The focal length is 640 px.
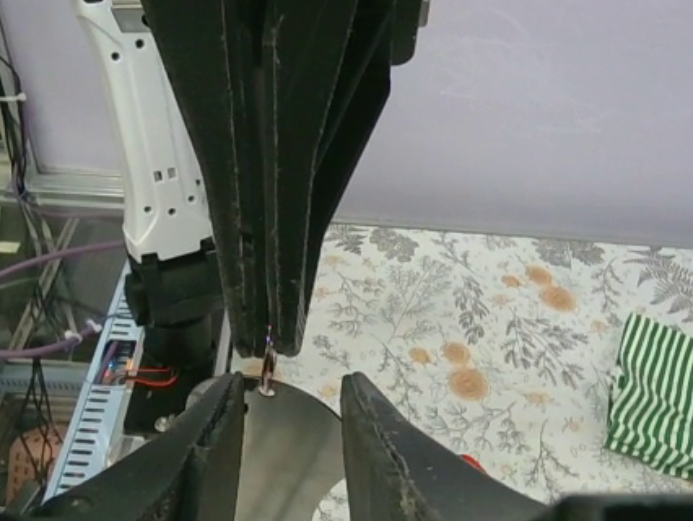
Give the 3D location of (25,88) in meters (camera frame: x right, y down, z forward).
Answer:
(-0.386, -0.206, 0.747)

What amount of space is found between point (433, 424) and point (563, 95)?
0.430m

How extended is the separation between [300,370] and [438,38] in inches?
15.71

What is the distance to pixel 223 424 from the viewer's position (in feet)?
0.360

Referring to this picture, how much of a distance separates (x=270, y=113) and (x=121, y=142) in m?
0.364

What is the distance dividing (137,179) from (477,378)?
375 mm

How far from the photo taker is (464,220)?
2.927 feet

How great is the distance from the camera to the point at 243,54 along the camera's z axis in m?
0.112

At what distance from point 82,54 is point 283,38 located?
71.0 cm

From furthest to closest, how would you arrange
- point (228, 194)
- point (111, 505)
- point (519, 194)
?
point (519, 194)
point (228, 194)
point (111, 505)

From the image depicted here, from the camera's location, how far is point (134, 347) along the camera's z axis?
611 mm

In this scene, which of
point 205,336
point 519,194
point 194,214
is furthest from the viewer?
point 519,194

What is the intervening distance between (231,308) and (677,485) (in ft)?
1.858

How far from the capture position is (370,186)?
85.2 centimetres

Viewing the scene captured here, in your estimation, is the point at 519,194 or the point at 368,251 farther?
the point at 519,194

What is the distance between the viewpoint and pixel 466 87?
770 mm

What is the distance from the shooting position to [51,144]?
0.795 metres

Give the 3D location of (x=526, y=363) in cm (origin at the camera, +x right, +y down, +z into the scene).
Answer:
(18.2, 10.6, 65.7)

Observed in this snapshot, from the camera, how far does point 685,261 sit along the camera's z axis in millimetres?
823

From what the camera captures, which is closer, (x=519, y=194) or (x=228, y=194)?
(x=228, y=194)

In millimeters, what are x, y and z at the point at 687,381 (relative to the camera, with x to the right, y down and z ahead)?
(337, 121, 648)

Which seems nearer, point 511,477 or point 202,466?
point 202,466

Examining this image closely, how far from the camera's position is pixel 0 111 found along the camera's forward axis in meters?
0.742
